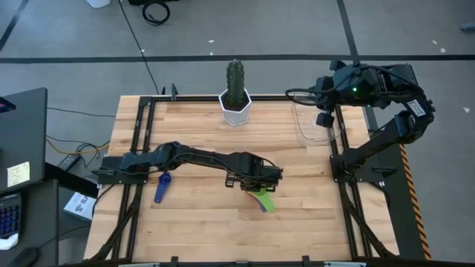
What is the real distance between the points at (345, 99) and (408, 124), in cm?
25.6
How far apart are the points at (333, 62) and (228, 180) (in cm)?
51.8
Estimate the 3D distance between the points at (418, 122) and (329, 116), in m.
0.234
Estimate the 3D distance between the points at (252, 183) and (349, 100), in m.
0.399
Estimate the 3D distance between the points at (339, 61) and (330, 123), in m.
0.164
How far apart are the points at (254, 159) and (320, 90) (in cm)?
29.2
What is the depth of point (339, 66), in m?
0.619
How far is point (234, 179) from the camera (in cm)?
85.9
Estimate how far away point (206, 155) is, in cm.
69.9
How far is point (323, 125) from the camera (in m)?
0.622
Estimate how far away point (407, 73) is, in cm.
49.4
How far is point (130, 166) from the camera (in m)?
0.879
